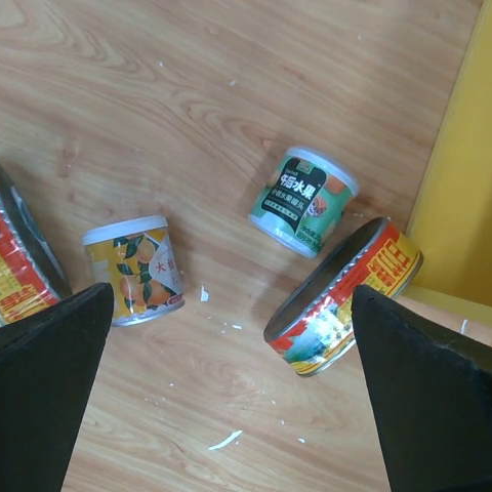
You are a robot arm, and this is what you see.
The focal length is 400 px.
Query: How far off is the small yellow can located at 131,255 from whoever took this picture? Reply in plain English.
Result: Estimated at 29.1 cm.
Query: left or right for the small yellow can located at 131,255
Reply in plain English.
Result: Left for the small yellow can located at 131,255.
